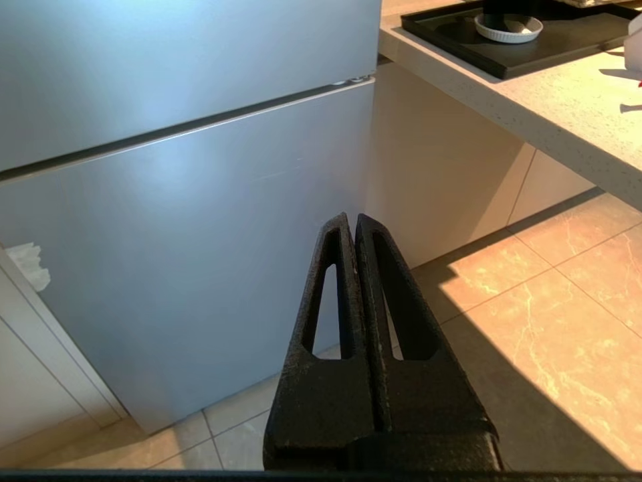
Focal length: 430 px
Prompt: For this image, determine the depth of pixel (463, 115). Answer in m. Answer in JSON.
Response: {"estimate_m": 1.005}

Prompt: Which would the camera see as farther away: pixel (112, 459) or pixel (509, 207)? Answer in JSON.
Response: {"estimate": "pixel (509, 207)"}

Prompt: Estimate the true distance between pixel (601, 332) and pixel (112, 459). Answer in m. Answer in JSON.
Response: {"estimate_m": 1.411}

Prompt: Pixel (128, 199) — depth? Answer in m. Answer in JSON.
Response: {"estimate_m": 0.653}

